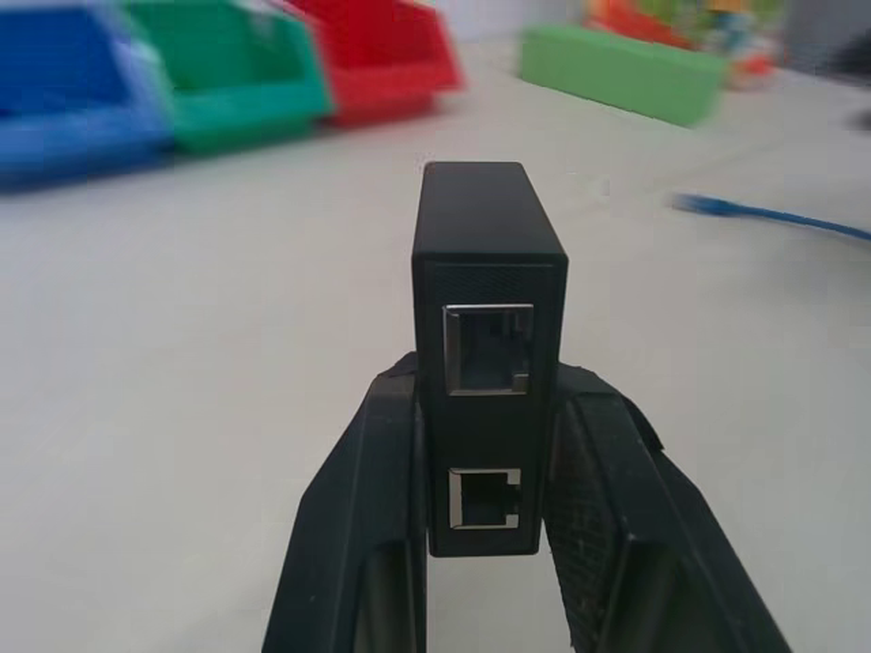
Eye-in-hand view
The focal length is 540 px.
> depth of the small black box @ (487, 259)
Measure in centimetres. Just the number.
6.9
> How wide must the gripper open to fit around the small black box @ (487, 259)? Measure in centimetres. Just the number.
1.9
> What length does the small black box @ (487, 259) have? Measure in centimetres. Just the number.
7.0
